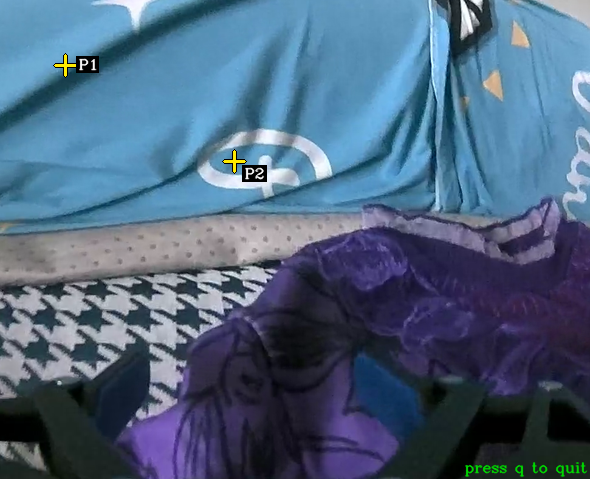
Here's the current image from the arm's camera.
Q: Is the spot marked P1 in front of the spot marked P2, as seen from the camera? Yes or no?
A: Yes.
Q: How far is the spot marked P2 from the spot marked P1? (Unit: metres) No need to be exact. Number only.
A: 0.11
